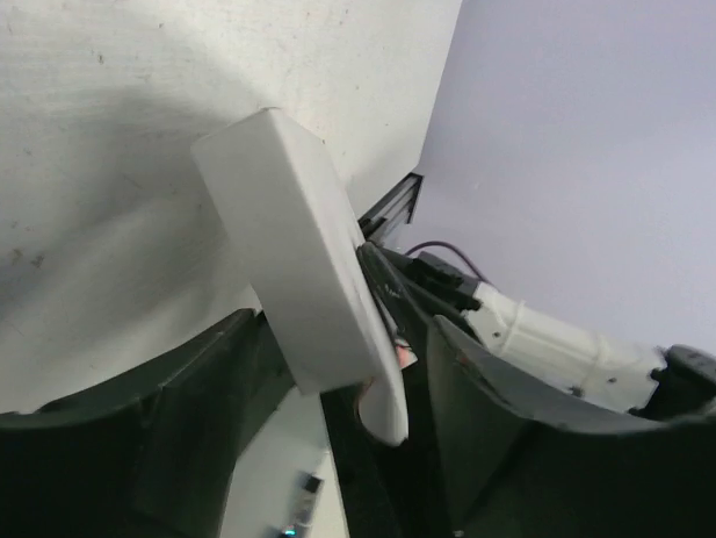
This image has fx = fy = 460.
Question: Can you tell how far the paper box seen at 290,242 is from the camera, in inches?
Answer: 5.3 in

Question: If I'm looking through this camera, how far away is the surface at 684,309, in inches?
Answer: 29.5 in

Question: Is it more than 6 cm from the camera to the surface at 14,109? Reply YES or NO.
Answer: YES

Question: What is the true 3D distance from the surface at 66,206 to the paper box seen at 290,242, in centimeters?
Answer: 7.5 cm

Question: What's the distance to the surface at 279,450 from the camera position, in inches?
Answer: 20.8 in

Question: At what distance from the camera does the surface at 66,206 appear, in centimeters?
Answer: 14.5 cm

